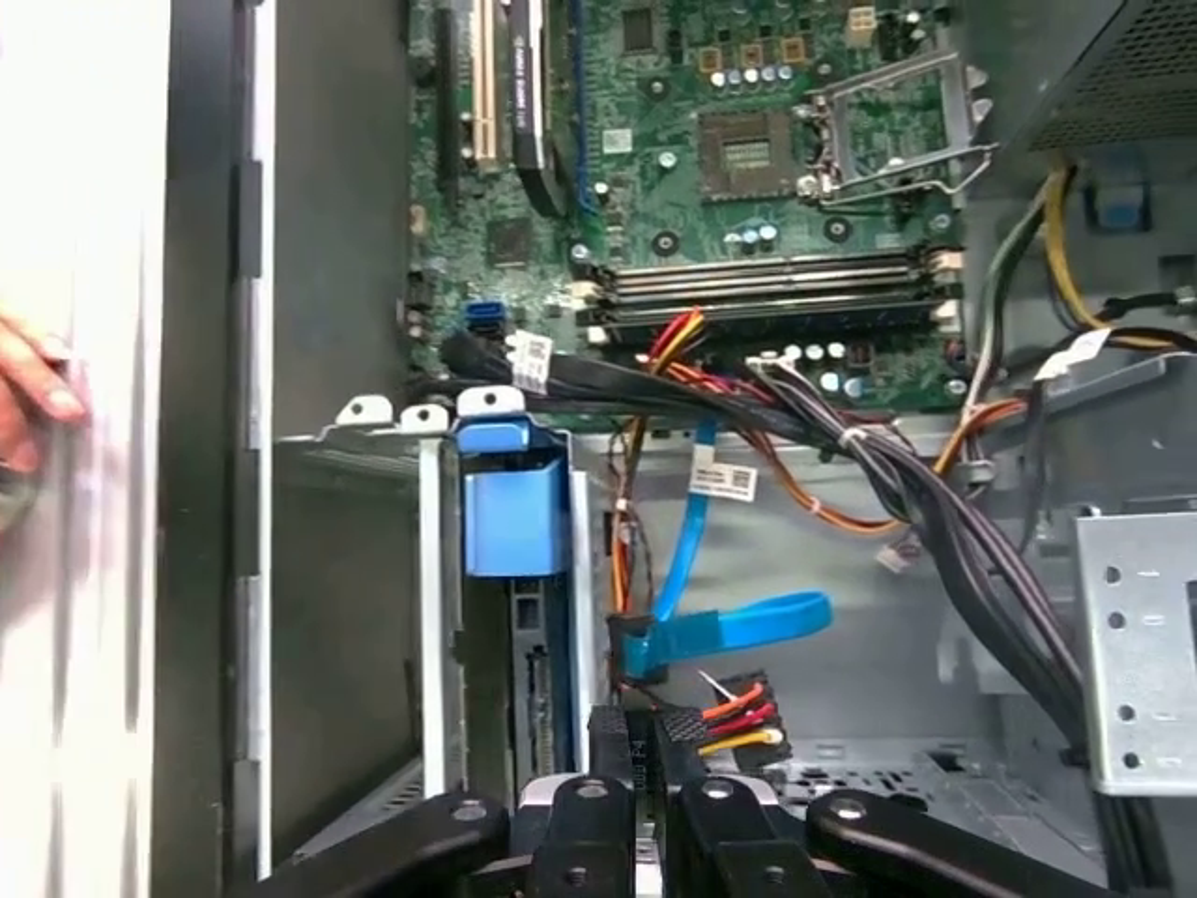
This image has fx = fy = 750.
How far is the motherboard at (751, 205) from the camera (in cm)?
33.6
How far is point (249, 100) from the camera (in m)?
0.196
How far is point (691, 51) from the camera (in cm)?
34.0
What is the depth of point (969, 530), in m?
0.229
